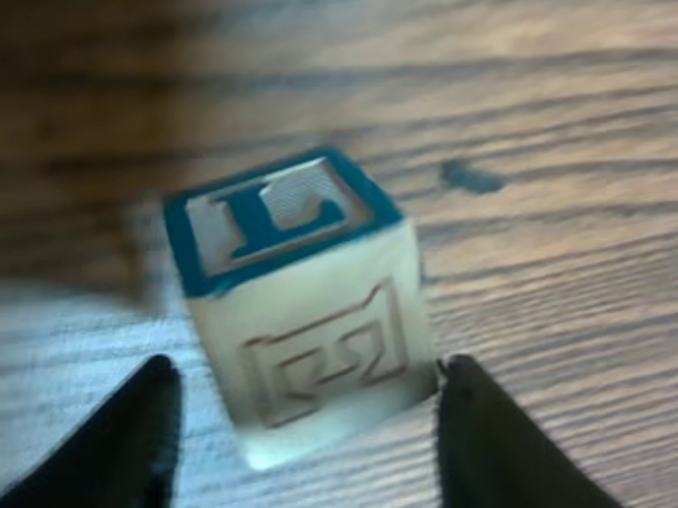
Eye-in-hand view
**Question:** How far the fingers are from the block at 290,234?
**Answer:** Looks like 2.9 cm.

